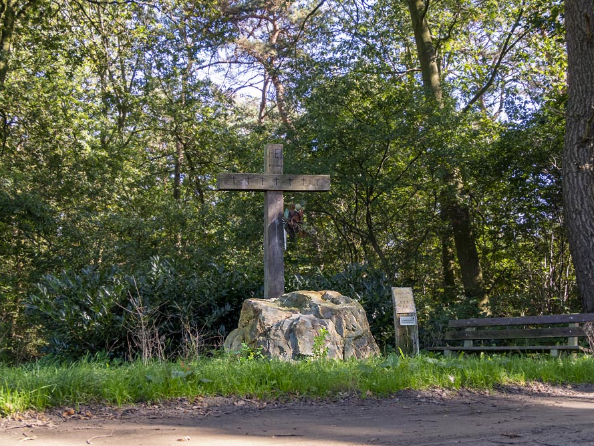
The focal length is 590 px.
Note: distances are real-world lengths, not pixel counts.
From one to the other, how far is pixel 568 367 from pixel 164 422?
5.01 meters

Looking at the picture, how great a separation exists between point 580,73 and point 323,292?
6.77m

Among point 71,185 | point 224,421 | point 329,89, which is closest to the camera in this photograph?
point 224,421

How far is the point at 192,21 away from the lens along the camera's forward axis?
18074mm

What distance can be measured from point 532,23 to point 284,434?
43.6 feet

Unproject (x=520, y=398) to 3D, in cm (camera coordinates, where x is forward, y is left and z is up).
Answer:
(604, -229, -180)

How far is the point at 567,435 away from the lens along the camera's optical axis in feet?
14.3

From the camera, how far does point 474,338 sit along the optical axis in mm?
11186

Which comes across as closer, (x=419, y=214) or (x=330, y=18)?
(x=419, y=214)

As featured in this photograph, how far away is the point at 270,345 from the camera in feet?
25.2

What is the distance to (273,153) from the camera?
1042 centimetres

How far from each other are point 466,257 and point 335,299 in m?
7.71

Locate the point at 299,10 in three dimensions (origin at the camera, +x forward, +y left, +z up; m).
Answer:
(24.02, -0.11, 8.60)

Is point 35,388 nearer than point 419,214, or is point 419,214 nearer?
point 35,388

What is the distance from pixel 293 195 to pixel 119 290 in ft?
18.0

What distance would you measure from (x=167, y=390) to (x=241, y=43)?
19928 mm

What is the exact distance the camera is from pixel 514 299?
1605cm

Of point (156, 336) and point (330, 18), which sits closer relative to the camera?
point (156, 336)

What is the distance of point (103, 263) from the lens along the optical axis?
1686 cm

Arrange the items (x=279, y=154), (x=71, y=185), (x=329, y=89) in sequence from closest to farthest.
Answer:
(x=279, y=154) < (x=329, y=89) < (x=71, y=185)

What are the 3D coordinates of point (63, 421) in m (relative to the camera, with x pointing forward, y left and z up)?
(4.66, 1.81, -1.55)

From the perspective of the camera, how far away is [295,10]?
24.5 meters

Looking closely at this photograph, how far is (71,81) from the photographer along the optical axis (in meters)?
19.8
